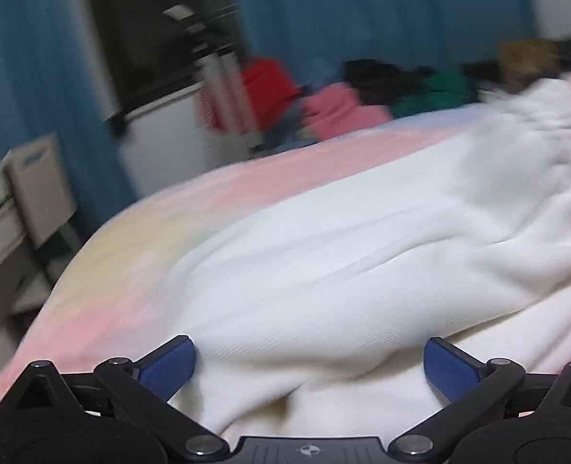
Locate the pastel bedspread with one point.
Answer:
[124,285]

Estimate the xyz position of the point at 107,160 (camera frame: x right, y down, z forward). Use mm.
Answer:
(-924, -379, 1677)

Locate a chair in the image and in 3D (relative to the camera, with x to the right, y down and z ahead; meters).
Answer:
(37,187), at (-0.972, -0.189, 1.155)

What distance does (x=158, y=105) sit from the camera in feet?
5.487

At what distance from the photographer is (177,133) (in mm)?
1737

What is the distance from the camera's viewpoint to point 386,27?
1475 millimetres

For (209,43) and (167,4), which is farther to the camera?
(167,4)

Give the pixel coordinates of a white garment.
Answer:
(379,256)

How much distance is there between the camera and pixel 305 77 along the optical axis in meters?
1.570

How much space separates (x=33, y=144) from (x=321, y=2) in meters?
1.382

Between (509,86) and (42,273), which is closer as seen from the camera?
(42,273)

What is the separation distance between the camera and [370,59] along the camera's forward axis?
60.92 inches

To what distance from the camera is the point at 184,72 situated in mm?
1690

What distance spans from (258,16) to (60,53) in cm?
103.6

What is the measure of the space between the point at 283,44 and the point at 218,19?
1.308 ft

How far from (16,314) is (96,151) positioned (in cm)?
89.8

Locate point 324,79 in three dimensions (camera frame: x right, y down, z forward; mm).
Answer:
(171, -708, 1546)

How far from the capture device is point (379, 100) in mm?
1341

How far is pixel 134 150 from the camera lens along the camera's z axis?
1766mm
